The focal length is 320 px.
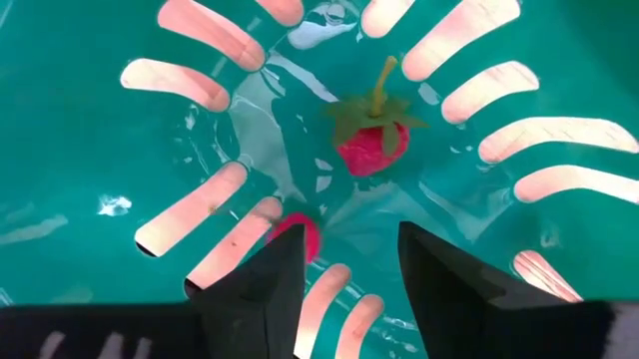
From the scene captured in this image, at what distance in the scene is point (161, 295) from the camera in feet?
0.392

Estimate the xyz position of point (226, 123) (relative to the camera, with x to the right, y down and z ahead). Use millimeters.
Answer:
(-50, -29, 161)

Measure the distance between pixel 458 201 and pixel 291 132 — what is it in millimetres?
90

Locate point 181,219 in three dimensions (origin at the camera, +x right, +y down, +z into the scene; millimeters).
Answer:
(-64, 18, 143)

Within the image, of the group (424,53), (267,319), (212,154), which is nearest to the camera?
(267,319)

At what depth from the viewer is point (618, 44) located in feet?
0.428

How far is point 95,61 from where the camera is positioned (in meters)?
0.098

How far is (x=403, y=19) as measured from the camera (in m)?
0.136

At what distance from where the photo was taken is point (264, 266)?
7.3 centimetres

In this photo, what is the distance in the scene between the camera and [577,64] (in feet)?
0.441

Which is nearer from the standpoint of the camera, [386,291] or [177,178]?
[177,178]

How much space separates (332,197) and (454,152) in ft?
0.208

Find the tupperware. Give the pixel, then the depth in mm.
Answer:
(120, 141), 122 mm

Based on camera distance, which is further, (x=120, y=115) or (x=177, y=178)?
(x=177, y=178)

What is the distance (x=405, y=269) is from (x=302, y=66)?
0.101 meters

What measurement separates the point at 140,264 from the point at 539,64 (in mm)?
179

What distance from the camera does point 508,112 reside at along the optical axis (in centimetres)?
14.3

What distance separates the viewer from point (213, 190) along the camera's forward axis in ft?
0.536
